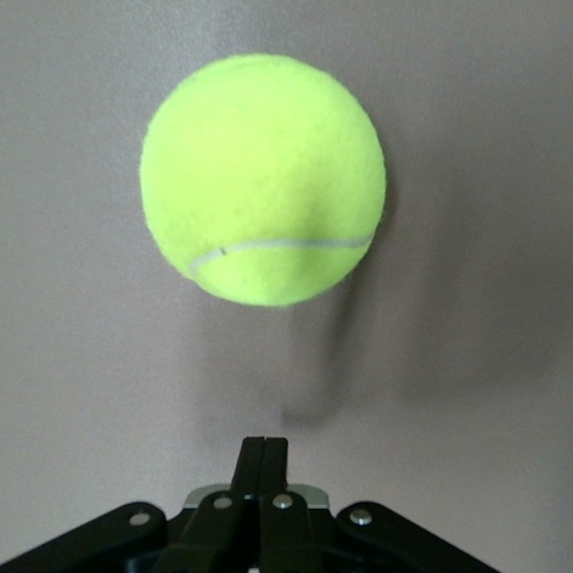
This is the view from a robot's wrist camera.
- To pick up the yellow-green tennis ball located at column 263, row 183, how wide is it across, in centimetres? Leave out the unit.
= 7.0
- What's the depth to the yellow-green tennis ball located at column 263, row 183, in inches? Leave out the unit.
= 4.8
